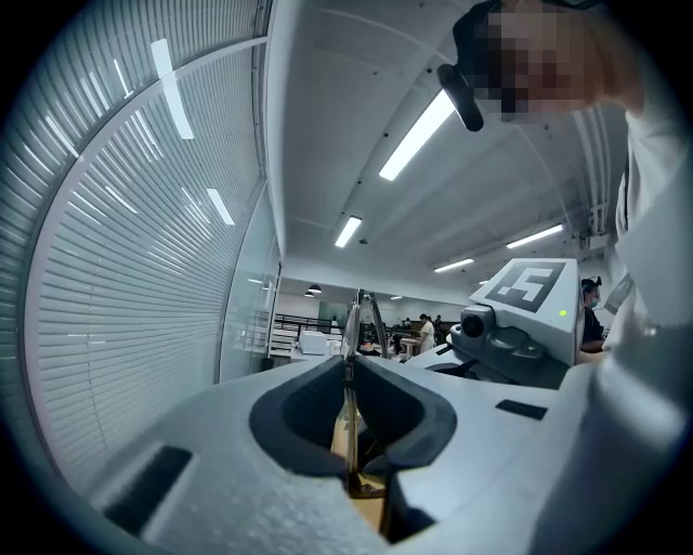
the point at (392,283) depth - 5.301 m
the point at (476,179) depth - 2.224 m
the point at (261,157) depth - 1.034 m
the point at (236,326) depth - 1.277 m
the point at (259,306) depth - 2.203 m
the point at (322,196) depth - 3.246 m
